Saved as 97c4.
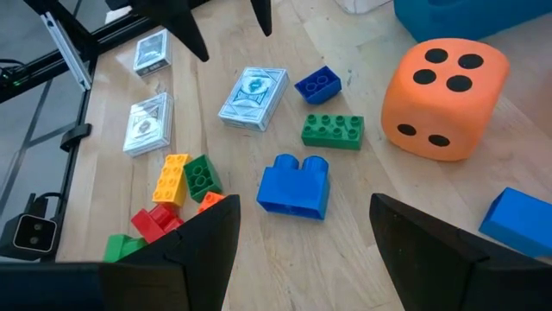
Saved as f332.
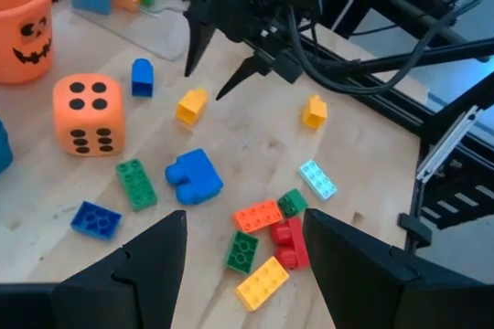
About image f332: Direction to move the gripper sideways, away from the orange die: right.
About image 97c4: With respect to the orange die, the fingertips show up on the left side of the frame.
